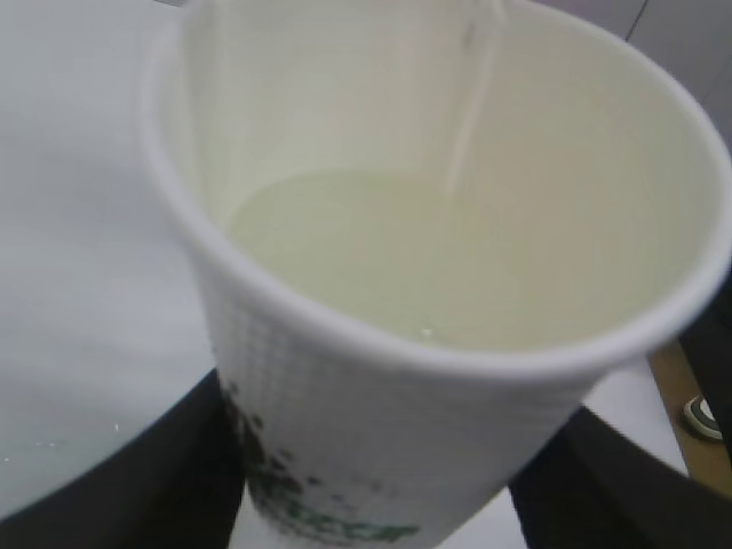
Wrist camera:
**As seen in the photo, which lies farther from the camera: the cup at (402, 422) or the point at (162, 261)?**
point at (162, 261)

**how far the cup at (402, 422) from the point at (162, 261)
In inches, please. Round it. Leave out the unit.**
9

**Measure the point at (146, 260) to the point at (46, 127), straight line. In inches, please. Round it. Leave out the unit.**
5

**What's the distance to the point at (46, 127) from the camera position? In inches, please. Round it. Leave out the unit.**
13

**What is the depth value of the point at (556, 273)? In inches, please. Round it. Leave out the unit.**
4

**The point at (146, 260) is how far from the camera? In inches, please. Round it. Leave out the unit.**
11

**From the viewpoint of this shot, is the point at (92, 474) under 1 inch away? (Y/N)**
N

